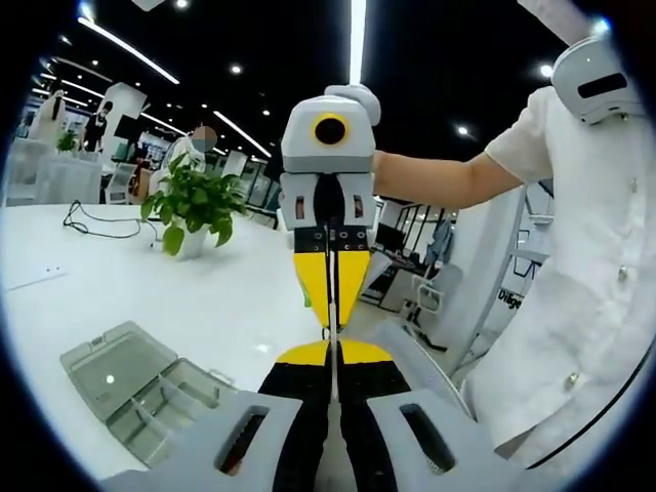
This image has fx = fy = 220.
How far does the camera sit from pixel (461, 144)?
[A] 5.89 m [B] 2.85 m [C] 1.38 m
[B]
In three-dimensional space, how far apart are pixel (461, 144) and pixel (180, 252)?
[A] 1.87 m [B] 0.90 m [C] 3.88 m
[C]
Is pixel (252, 179) nearer than 2 m to the camera or not?
[A] Yes [B] No
[B]
Distance of pixel (213, 310) from the lens?
[A] 0.25 m [B] 0.40 m [C] 0.66 m
[B]
